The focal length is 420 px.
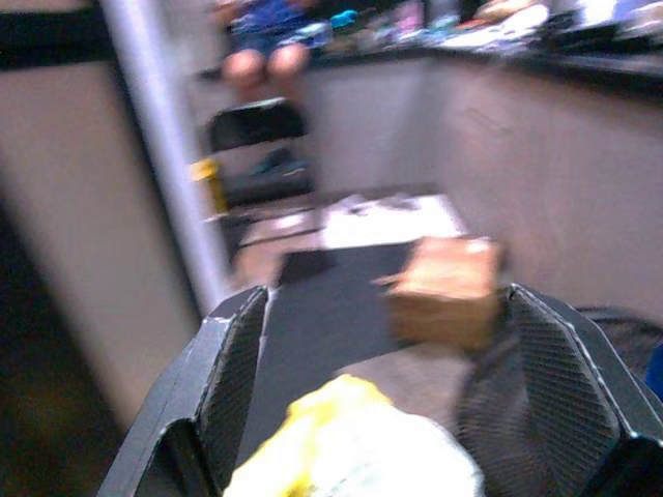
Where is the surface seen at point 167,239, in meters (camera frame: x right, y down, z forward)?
(-0.391, -0.014, 0.956)

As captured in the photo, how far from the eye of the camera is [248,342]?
0.094 m

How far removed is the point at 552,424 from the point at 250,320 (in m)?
0.068

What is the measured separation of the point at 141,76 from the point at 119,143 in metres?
0.151

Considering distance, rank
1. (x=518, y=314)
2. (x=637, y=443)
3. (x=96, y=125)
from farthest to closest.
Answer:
1. (x=96, y=125)
2. (x=518, y=314)
3. (x=637, y=443)

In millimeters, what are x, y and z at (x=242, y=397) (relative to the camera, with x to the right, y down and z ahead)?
(-20, 33, 90)

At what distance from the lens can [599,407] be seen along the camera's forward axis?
7.0cm

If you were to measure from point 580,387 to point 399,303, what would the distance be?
31.89 inches

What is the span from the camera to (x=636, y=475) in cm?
6.7

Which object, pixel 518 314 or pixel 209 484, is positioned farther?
pixel 518 314

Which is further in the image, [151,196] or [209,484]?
[151,196]

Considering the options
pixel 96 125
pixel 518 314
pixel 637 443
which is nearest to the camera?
pixel 637 443

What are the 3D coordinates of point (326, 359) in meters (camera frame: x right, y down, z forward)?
(-0.021, 0.256, 0.930)

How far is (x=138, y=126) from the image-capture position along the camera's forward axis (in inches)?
34.48

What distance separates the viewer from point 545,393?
8.9cm

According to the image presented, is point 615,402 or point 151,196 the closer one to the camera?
point 615,402

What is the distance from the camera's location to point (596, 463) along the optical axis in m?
0.070

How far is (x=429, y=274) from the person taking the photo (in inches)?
34.78

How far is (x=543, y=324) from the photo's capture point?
9.2 centimetres

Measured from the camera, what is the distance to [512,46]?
51.34 inches

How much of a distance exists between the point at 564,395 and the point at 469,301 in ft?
2.573
